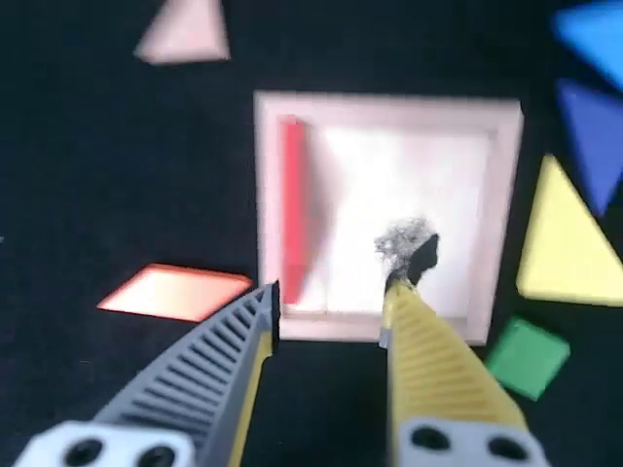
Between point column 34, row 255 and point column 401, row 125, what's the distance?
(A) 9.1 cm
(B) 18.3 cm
(B)
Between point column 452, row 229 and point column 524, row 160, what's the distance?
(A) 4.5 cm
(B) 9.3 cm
(A)
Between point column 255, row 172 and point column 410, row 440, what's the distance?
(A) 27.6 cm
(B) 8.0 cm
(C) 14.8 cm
(C)
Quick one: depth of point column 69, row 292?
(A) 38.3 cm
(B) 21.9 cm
(B)
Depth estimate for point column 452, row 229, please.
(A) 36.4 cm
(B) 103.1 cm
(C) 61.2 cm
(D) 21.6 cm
(D)
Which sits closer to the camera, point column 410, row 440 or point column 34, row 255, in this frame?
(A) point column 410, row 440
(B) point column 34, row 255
(A)
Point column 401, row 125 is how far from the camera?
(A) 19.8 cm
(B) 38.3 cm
(A)
